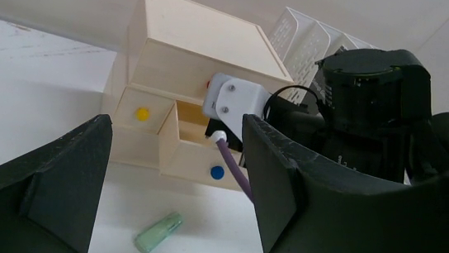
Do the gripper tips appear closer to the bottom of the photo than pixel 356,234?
No.

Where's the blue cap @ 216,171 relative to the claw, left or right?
right

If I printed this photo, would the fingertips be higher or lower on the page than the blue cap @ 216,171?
Higher.

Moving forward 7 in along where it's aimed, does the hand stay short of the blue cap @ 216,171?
No.

